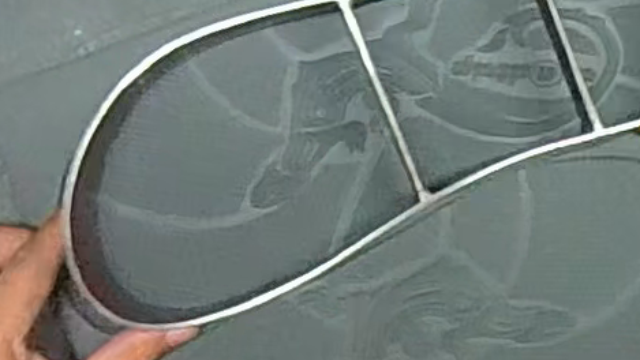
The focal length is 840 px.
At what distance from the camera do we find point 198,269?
1.302ft

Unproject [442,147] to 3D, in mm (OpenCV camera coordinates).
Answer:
(58, -15, 388)

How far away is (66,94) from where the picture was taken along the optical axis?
0.403 metres

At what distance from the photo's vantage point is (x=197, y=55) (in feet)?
1.289

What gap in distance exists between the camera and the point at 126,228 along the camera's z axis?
0.393m

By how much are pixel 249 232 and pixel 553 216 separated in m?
0.144

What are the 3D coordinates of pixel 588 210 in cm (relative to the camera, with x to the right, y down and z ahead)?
(12.7, 1.5, 39.0)

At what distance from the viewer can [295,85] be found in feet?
1.291

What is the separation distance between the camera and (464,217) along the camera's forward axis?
15.40 inches

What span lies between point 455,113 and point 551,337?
0.115 meters

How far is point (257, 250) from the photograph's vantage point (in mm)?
398

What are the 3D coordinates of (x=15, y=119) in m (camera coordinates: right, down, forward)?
(-0.141, -0.028, 0.405)

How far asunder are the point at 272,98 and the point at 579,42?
14.6 centimetres

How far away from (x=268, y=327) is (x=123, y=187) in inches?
3.67

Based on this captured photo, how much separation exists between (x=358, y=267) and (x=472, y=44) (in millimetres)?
118

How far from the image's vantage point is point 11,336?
0.361 meters

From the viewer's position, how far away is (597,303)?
38.9 cm
